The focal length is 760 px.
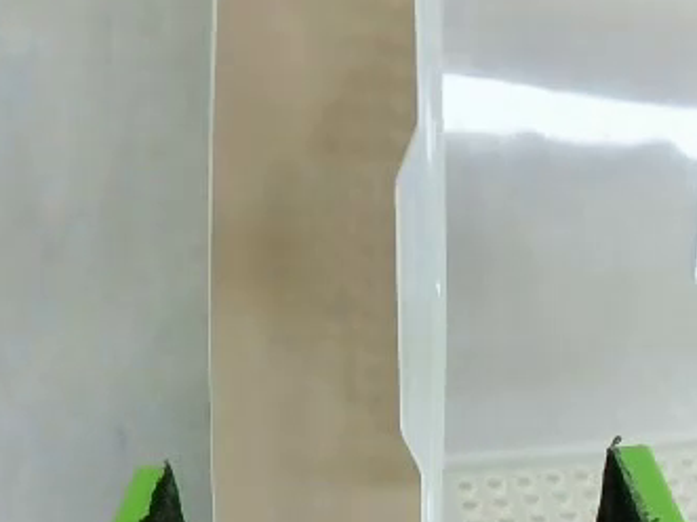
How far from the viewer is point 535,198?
0.270 meters

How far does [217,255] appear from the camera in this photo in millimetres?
273

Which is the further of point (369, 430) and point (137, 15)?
point (137, 15)

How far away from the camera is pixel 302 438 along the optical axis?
29.5 cm

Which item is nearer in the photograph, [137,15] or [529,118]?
[529,118]

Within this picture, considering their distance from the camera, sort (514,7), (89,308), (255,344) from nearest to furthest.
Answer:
(514,7) < (255,344) < (89,308)

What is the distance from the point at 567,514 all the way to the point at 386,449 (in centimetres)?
7.6

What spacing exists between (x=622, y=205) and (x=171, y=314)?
3.307ft

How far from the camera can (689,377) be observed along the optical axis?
29.3cm

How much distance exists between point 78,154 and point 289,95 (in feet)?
3.135

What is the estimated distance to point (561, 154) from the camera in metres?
0.266

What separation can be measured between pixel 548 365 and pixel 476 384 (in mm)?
29

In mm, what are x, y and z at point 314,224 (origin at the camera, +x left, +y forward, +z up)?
(12, 271, 13)

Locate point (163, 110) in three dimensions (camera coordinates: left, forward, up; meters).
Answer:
(0.278, 1.106, 0.224)

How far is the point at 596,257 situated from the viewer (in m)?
0.277

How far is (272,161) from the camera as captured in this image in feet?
0.867

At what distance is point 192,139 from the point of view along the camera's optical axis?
44.00 inches

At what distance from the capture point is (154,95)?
110.0cm

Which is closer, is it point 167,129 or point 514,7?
point 514,7

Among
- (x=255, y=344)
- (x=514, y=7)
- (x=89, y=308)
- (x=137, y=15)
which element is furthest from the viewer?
(x=89, y=308)

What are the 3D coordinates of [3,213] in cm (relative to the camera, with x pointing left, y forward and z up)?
(55.7, 114.5, 7.4)

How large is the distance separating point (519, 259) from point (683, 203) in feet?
0.225

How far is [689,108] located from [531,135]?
0.208ft
